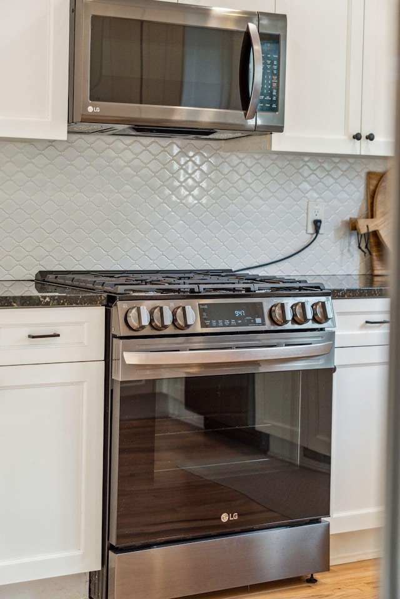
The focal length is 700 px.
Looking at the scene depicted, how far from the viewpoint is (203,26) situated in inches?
93.6

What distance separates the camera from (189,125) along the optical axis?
94.1 inches

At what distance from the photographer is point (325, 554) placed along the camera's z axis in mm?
2363

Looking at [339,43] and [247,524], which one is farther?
[339,43]

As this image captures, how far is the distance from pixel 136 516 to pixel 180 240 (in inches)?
45.4

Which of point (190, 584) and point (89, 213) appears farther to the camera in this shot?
point (89, 213)

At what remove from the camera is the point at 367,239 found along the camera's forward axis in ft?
10.3

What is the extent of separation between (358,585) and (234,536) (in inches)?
20.0

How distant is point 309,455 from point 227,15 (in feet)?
4.96

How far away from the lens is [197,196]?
9.21 feet

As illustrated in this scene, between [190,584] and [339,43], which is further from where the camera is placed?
[339,43]

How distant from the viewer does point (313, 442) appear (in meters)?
2.30

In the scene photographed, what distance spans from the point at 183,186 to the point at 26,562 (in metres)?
1.49

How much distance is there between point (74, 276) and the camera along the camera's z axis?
8.02 feet

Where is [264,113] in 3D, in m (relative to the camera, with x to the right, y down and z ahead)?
(0.23, -0.66, 2.50)

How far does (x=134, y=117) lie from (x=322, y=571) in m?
1.65

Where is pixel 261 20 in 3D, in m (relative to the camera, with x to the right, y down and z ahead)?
(0.22, -0.98, 2.47)

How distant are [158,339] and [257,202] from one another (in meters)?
1.12

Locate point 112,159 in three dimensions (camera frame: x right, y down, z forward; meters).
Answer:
(-0.33, -0.53, 2.65)

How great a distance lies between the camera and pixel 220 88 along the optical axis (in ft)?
7.96

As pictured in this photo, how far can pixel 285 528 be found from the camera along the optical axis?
89.7 inches
